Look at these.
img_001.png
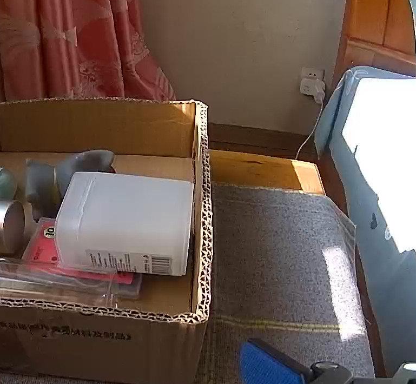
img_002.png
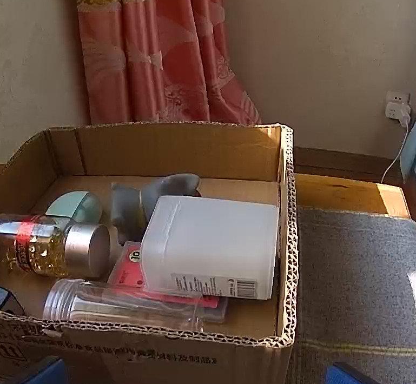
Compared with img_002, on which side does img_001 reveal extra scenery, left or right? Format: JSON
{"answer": "right"}

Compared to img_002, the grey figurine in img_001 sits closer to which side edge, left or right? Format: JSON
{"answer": "left"}

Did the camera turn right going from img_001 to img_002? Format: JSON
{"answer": "no"}

